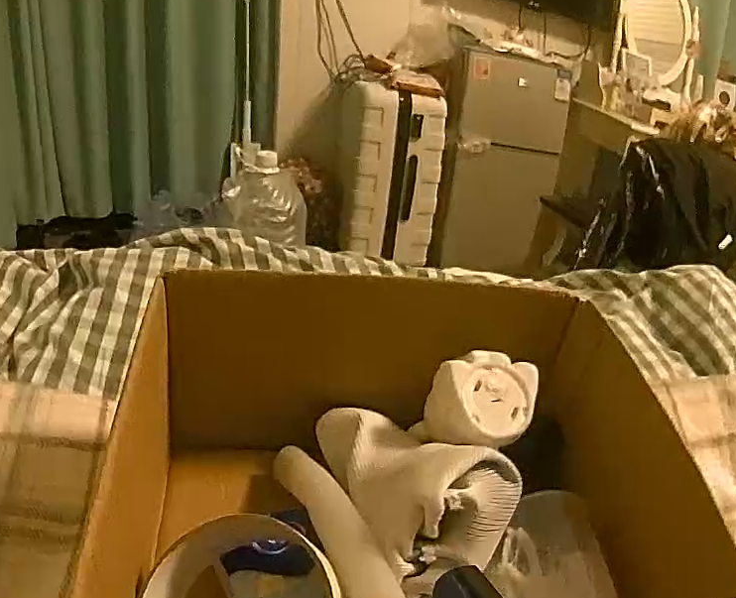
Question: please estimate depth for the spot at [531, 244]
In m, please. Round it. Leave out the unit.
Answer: 2.2

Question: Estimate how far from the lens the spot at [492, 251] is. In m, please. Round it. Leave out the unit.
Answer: 2.2

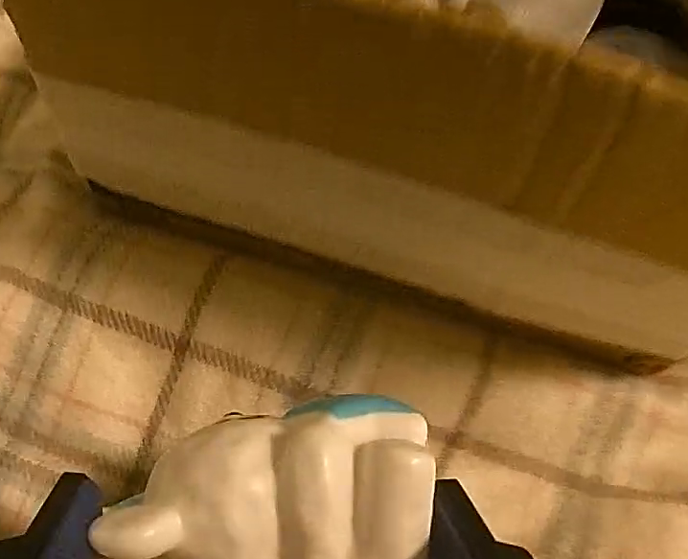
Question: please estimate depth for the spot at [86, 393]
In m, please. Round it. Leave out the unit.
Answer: 0.2

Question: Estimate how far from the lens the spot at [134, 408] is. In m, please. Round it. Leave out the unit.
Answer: 0.2

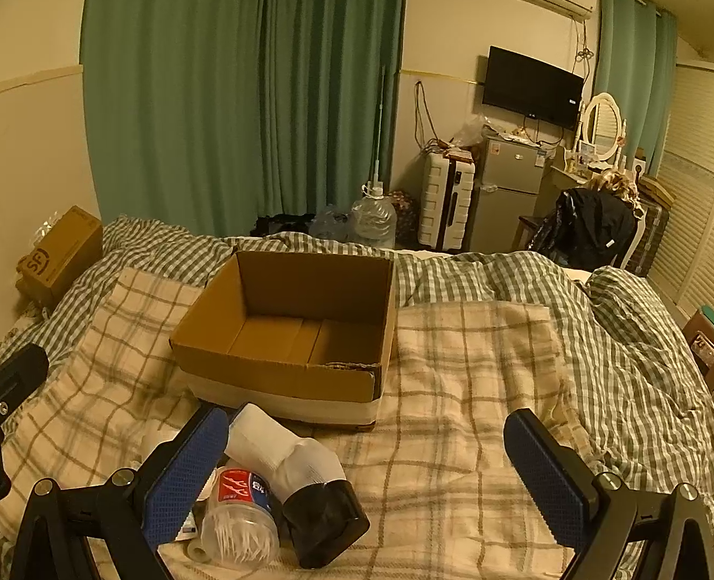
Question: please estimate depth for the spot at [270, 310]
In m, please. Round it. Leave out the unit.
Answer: 0.5

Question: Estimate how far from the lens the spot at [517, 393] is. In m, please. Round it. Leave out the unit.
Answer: 0.4

